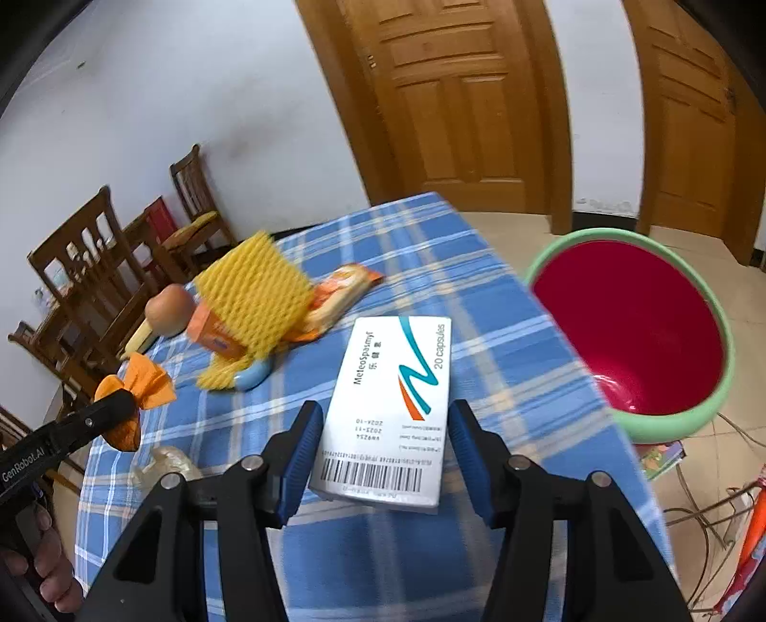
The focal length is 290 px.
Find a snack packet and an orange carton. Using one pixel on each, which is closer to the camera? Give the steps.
Snack packet: pixel (336, 294), depth ≈ 25.0 cm
Orange carton: pixel (206, 329), depth ≈ 20.6 cm
Compare the depths: 20.6 < 25.0
Closer to the camera: orange carton
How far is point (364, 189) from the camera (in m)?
1.321
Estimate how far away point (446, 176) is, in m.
1.367
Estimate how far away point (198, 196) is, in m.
1.469
